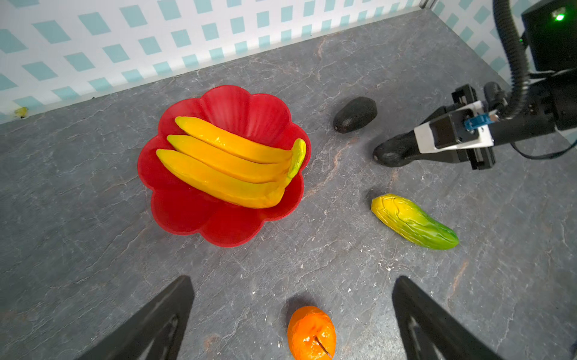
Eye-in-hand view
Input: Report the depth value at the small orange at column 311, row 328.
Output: The camera is 244 mm from the small orange at column 311, row 328.
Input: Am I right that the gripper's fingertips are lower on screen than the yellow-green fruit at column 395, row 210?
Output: Yes.
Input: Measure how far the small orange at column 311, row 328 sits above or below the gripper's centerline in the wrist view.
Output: Looks like 177 mm down.
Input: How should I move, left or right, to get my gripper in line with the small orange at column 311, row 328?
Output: Hmm, right.
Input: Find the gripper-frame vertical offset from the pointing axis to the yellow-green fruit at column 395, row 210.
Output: The up/down move of the end effector in its own frame that lines it up with the yellow-green fruit at column 395, row 210 is 96 mm down.
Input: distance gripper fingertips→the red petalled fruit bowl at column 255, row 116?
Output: Estimated at 323 mm.
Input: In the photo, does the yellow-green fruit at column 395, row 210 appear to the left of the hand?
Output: no
